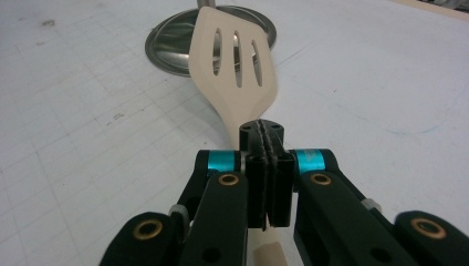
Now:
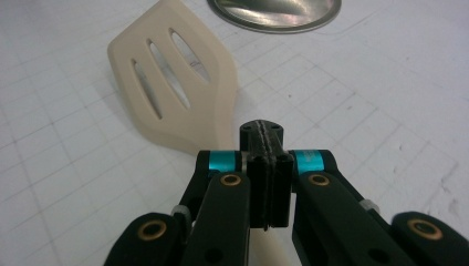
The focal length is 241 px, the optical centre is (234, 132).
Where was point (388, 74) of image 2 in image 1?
[312, 110]
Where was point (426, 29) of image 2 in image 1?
[358, 57]
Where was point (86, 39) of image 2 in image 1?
[22, 99]
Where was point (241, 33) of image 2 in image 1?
[171, 80]
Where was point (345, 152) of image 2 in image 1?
hidden
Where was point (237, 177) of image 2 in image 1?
on the gripper
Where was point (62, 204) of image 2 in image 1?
out of view
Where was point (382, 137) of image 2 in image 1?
hidden
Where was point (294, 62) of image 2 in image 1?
hidden
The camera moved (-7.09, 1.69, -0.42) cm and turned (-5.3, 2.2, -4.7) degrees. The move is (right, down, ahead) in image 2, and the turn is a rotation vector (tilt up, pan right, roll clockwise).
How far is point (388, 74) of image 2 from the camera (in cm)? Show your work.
Match in image 1: (312, 110)
Lens distortion: small
Corrected for the turn = (312, 110) rotated by (5.3, -2.2, 4.7) degrees = (305, 94)
Parallax in x = 305 - 388 = -83 px
Pixels from centre = 305 - 234 = 71 px
Depth = (focal length * move right - pixels from centre * move ahead) / parallax = (241 * (-7.09) - 71 * (-0.42)) / (-83) = (-1708.69 - (-29.82)) / (-83) = -1678.87 / (-83) = 20.2 cm
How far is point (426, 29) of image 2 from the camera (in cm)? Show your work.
Match in image 1: (358, 57)
Lens distortion: small
Corrected for the turn = (358, 57) rotated by (5.3, -2.2, 4.7) degrees = (357, 44)
Parallax in x = 357 - 426 = -69 px
Pixels from centre = 357 - 234 = 123 px
Depth = (focal length * move right - pixels from centre * move ahead) / parallax = (241 * (-7.09) - 123 * (-0.42)) / (-69) = (-1708.69 - (-51.66)) / (-69) = -1657.03 / (-69) = 24.0 cm
